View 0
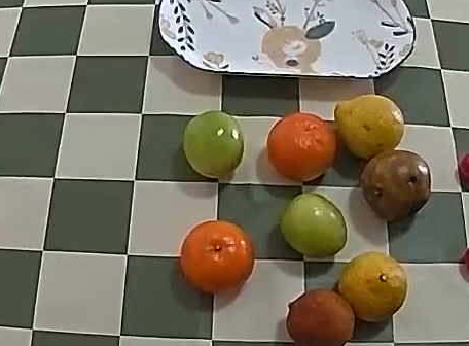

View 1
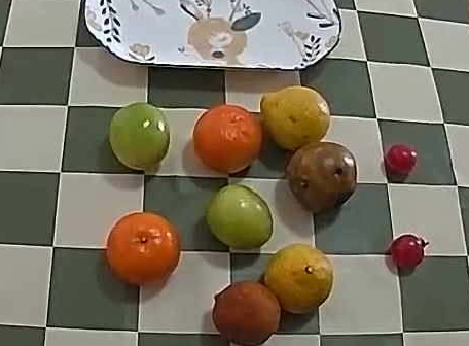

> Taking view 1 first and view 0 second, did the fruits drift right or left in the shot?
right
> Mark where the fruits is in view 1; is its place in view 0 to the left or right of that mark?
right
